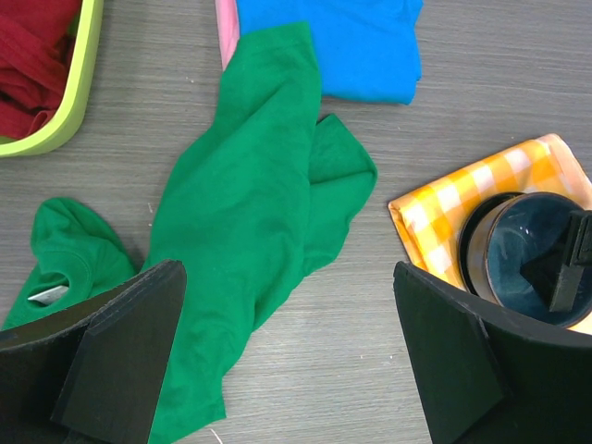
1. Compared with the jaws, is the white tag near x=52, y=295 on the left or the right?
left
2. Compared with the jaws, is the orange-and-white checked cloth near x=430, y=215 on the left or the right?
right
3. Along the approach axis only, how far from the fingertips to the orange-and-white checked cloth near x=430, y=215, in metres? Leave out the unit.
0.180
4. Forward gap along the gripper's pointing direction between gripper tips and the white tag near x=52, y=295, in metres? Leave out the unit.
0.067
